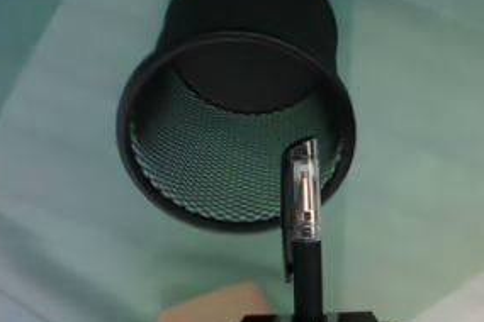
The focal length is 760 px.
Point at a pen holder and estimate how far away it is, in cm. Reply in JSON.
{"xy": [233, 94], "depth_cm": 38.3}
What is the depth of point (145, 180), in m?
0.299
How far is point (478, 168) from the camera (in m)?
0.415
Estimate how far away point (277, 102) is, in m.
0.387
